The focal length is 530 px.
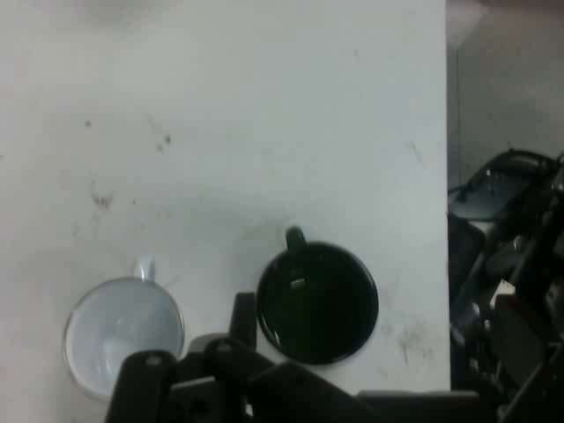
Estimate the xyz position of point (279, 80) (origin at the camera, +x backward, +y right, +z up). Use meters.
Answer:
(-0.545, -0.003, 0.133)

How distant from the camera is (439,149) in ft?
1.71

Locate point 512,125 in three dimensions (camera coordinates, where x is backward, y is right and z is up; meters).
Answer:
(-1.175, 0.502, 0.187)

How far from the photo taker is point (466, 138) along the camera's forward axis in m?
1.17

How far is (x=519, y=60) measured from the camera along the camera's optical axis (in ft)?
4.04

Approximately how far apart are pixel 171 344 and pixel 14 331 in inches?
5.27

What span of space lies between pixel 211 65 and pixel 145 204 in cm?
16.3

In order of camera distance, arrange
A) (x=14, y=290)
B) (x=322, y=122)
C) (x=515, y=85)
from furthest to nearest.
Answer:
(x=515, y=85) > (x=322, y=122) > (x=14, y=290)

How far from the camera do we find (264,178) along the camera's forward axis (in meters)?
0.51

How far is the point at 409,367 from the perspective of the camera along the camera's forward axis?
446mm

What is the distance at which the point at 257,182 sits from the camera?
0.50 m

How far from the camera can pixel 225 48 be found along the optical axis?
0.56 meters

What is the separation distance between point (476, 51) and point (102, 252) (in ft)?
3.47

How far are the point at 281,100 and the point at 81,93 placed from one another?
0.649 feet

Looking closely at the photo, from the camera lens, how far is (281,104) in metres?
0.54

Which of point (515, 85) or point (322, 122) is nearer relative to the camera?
point (322, 122)

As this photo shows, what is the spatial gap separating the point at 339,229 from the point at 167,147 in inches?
7.17

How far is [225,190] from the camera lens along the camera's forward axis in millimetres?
499

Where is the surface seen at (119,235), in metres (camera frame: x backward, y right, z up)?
(-0.481, -0.146, -0.022)

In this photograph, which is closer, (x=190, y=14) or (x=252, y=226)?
(x=252, y=226)

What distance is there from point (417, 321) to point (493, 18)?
1.05 meters

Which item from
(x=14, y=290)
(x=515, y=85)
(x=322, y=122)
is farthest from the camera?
(x=515, y=85)

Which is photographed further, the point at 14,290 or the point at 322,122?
the point at 322,122
